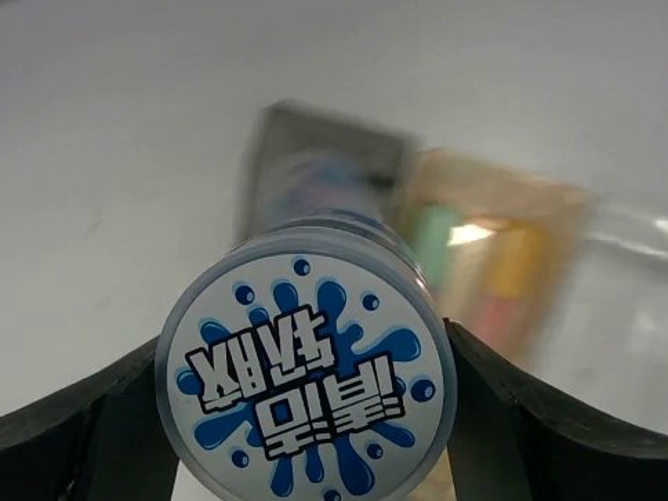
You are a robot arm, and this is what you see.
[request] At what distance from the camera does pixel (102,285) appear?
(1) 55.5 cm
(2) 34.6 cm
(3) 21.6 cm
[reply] (2) 34.6 cm
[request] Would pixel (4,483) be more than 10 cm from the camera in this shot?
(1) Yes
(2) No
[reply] (2) No
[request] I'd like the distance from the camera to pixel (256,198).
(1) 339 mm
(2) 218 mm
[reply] (1) 339 mm
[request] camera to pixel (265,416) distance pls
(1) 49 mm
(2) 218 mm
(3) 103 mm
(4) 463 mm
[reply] (3) 103 mm
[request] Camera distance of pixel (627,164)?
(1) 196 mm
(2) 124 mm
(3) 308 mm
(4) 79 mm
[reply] (3) 308 mm
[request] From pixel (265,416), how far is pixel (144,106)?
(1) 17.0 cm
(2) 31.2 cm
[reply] (2) 31.2 cm
